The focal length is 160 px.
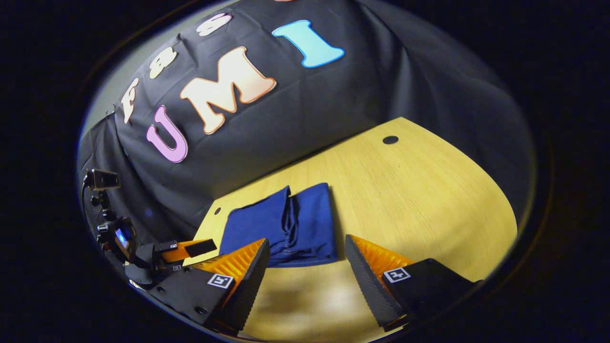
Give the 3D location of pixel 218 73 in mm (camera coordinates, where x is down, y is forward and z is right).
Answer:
(-451, 386, -339)

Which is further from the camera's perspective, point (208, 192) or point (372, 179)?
point (208, 192)

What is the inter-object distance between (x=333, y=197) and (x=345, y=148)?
0.257 meters

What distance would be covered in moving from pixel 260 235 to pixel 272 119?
459 millimetres

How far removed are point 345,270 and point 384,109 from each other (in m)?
0.646

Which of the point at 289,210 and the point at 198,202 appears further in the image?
the point at 198,202

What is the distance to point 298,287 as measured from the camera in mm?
221

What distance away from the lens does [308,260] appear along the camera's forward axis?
10.14 inches

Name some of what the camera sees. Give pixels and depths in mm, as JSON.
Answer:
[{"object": "jeans", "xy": [286, 226], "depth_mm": 343}]

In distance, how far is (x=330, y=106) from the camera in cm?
51.5

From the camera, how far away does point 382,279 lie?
0.206ft

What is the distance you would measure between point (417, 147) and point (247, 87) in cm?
62.5

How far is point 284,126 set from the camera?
562 mm

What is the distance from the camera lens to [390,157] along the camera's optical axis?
0.394 m

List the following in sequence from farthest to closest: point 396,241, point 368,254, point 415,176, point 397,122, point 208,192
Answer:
point 208,192 → point 397,122 → point 415,176 → point 396,241 → point 368,254

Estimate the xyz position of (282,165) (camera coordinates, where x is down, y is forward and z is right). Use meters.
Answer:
(-0.050, 0.682, -0.106)

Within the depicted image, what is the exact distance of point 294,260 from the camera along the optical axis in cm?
27.0

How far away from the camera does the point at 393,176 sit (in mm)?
339
